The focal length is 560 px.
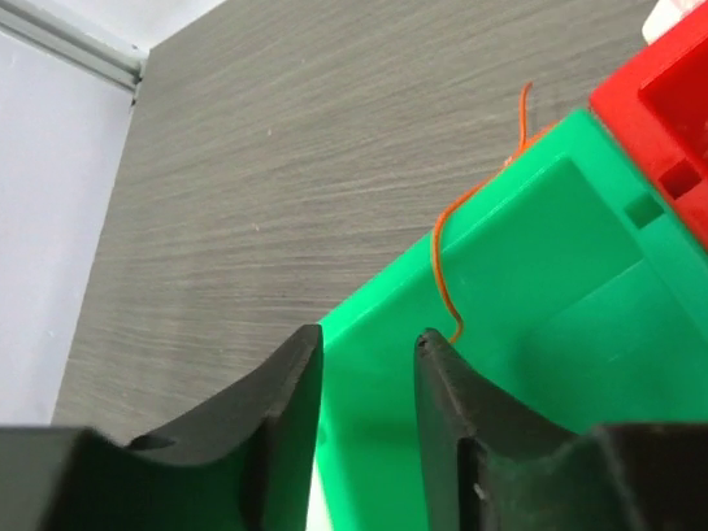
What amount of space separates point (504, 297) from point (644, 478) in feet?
0.53

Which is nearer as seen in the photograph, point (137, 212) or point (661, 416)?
point (661, 416)

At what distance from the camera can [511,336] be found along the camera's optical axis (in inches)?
8.36

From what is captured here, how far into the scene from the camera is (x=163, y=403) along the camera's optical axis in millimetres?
405

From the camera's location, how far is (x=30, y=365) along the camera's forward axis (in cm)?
62.1

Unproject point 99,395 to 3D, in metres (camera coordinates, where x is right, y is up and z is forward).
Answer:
(-0.216, -0.111, 0.483)

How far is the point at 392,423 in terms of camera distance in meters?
0.21

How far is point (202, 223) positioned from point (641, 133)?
35.5 cm

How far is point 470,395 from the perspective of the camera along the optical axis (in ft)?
0.31

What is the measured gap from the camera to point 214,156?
448 millimetres

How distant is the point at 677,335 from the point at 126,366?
408mm

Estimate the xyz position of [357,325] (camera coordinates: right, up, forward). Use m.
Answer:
(0.002, -0.019, 0.180)

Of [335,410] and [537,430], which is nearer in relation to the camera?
[537,430]

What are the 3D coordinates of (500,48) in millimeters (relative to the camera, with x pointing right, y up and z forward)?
(71, 104, 268)

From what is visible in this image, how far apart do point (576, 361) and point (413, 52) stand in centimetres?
19.7

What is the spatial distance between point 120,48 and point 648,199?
674mm

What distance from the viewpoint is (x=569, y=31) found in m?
0.24

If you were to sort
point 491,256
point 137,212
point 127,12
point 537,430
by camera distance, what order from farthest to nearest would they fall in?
1. point 127,12
2. point 137,212
3. point 491,256
4. point 537,430

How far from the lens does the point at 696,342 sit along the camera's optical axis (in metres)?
0.17

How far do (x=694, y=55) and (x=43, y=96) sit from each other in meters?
0.68

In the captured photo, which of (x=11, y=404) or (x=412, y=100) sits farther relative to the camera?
(x=11, y=404)

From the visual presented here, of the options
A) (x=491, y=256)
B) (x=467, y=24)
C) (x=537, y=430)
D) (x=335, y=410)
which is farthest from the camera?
(x=467, y=24)

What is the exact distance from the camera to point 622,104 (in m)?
0.13
